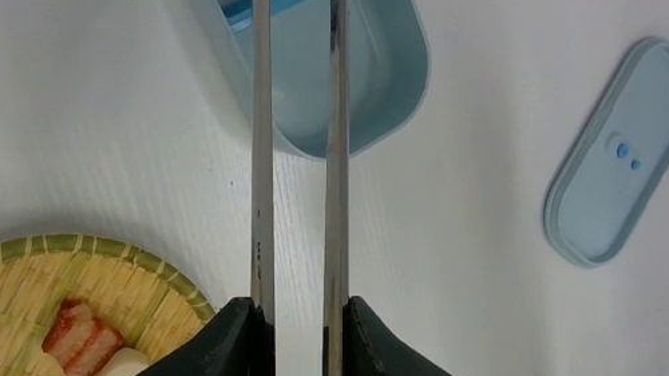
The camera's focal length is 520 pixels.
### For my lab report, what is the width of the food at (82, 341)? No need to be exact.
3cm

